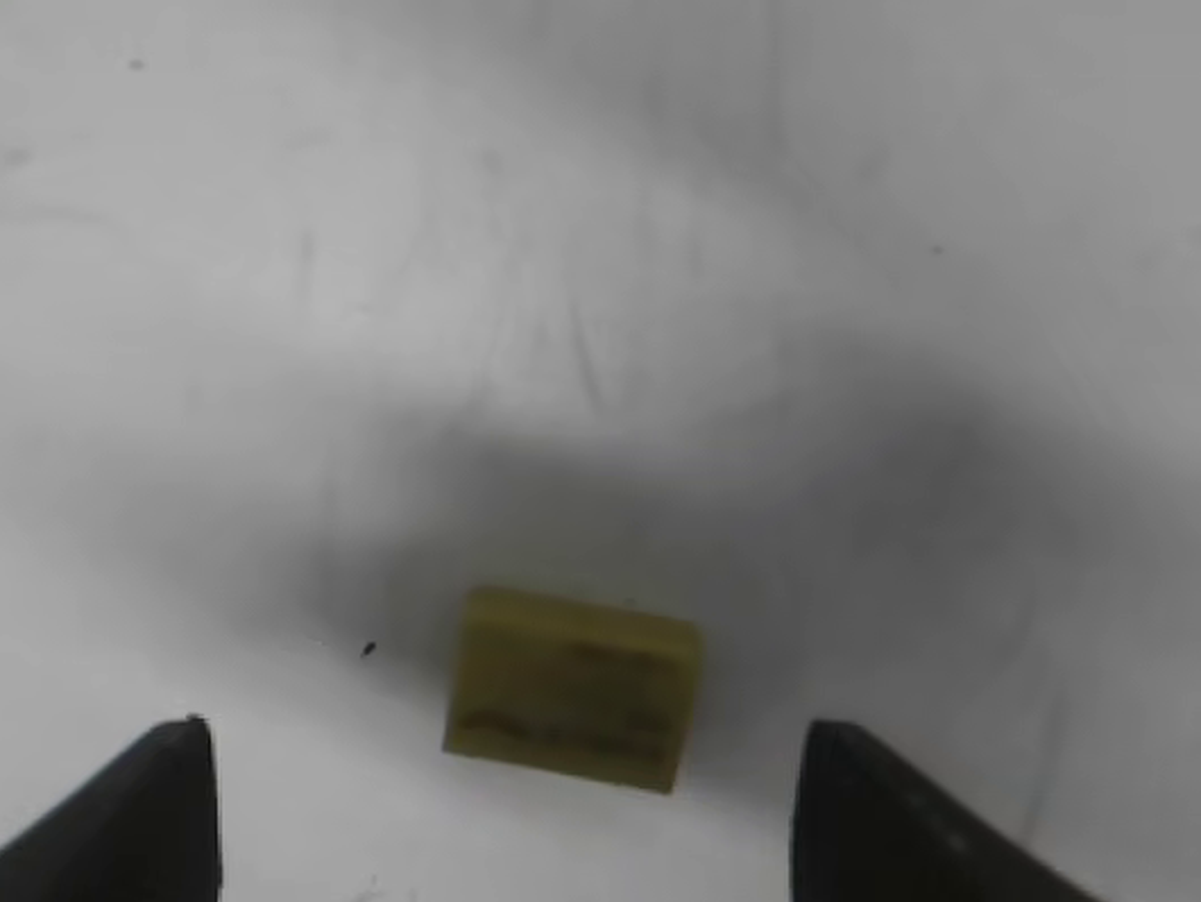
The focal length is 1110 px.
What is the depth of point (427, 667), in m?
0.160
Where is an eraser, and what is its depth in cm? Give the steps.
Pixel: (572, 687)
Edge pixels: (456, 666), (692, 710)
Apparent size = sqrt((692 - 456)**2 + (710 - 666)**2) = 240 px
Actual size ~ 3.1 cm
Distance = focal length * actual size / apparent size = 1110 * 3.1 / 240 = 14.3 cm
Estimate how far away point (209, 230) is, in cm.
14.8
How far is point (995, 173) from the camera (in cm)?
13.5
